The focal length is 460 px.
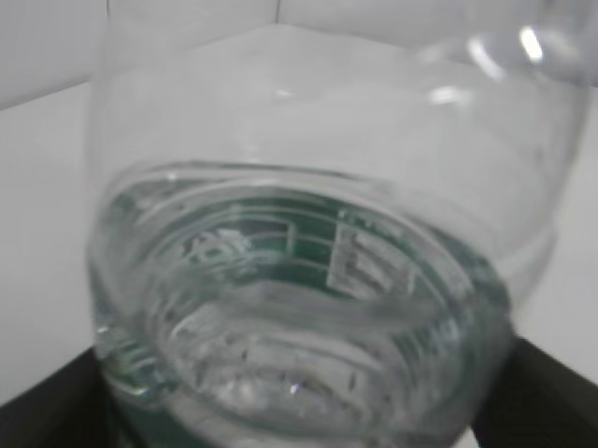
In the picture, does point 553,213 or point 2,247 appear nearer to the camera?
point 2,247

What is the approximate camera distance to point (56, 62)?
1.162ft

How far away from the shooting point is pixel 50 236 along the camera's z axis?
20.5 centimetres

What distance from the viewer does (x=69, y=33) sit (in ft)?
1.172

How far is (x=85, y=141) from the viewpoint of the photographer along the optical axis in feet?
0.958

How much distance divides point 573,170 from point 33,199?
375 mm

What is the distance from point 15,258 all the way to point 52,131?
0.132 meters

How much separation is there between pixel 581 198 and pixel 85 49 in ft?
1.297

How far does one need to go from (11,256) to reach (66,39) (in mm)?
232

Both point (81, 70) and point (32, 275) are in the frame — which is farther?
point (81, 70)

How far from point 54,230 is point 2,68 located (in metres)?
0.171

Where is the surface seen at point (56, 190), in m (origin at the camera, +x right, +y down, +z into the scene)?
(-0.124, -0.009, 0.237)

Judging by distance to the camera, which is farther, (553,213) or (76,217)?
(553,213)

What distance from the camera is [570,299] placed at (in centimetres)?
22.1

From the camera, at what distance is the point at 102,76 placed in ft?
1.299

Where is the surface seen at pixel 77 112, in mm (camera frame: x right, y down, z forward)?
(-156, -68, 327)

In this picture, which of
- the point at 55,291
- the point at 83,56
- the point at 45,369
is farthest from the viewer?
the point at 83,56

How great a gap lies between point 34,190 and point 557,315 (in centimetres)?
25.7

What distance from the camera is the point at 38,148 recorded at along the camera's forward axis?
27.3 centimetres

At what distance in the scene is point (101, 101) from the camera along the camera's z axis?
0.356 meters

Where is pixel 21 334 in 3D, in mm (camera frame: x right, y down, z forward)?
(-94, 43, 158)

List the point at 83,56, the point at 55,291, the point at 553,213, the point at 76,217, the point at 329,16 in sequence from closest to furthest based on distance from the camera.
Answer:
1. the point at 55,291
2. the point at 76,217
3. the point at 553,213
4. the point at 83,56
5. the point at 329,16

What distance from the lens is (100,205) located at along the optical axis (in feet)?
0.778
